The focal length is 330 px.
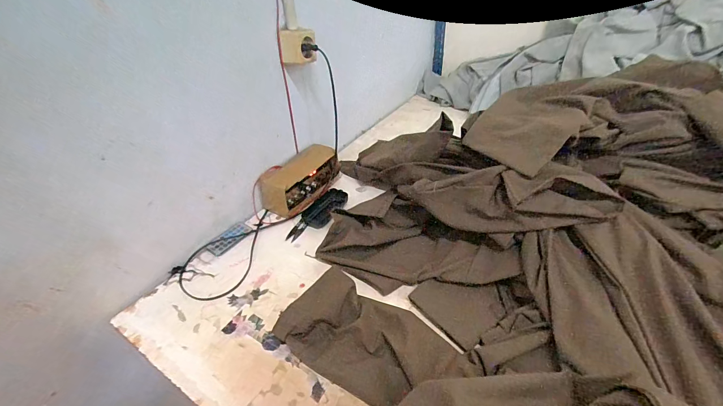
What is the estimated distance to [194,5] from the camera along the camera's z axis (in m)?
0.489

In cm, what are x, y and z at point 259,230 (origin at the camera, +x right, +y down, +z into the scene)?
(-19.6, 5.4, 63.6)

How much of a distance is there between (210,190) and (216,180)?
0.020 m

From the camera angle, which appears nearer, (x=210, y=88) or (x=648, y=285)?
(x=648, y=285)

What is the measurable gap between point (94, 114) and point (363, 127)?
65.2 centimetres

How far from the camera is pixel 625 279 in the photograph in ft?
1.297

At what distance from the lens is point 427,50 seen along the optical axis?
1152mm

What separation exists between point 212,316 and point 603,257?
0.550 meters

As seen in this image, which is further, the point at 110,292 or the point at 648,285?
the point at 110,292

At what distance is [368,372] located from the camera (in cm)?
41.9

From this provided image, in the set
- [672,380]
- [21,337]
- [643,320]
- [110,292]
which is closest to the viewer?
[672,380]

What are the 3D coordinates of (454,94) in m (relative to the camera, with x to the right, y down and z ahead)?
(0.290, -0.337, 1.024)

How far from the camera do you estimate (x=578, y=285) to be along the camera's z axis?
16.16 inches

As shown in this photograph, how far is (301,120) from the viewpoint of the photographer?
0.721 m

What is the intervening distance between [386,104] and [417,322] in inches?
29.33

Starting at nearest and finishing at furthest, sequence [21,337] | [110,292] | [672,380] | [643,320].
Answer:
[672,380] → [643,320] → [21,337] → [110,292]

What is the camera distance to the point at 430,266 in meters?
0.525

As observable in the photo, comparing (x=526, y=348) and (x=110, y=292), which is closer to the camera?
(x=526, y=348)

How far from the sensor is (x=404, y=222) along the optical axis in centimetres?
58.7

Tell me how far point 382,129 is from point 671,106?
0.642m

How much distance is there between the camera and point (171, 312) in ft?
1.650

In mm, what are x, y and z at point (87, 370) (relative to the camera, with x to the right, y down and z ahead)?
(-431, 264, 518)

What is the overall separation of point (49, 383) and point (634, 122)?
914mm
